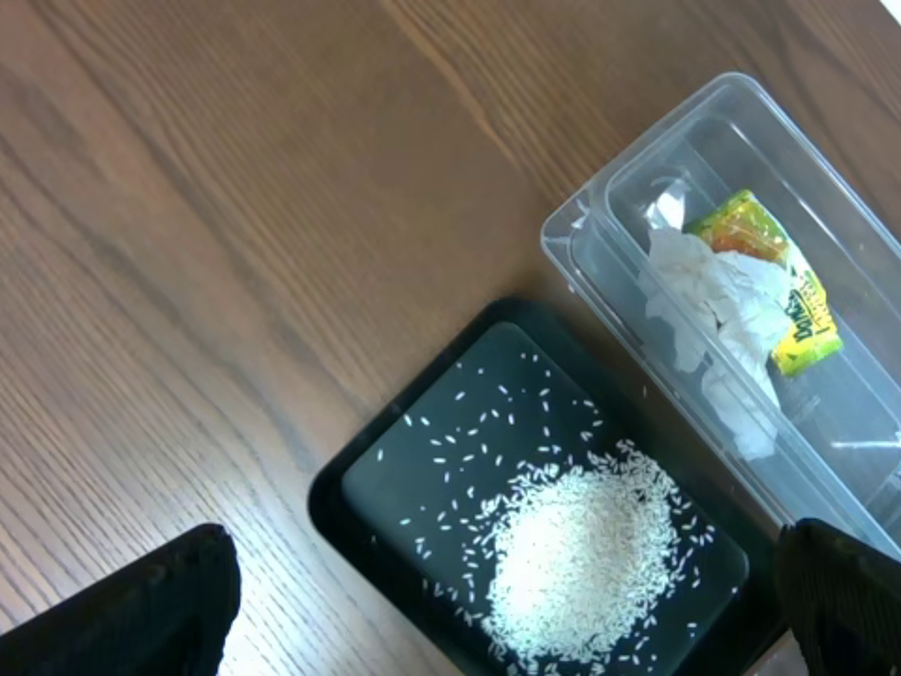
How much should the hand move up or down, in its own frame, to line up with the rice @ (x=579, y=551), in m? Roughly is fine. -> Down by 0.23 m.
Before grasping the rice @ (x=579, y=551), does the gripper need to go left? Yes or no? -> No.
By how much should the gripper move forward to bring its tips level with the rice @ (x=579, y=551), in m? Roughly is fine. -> 0.23 m.
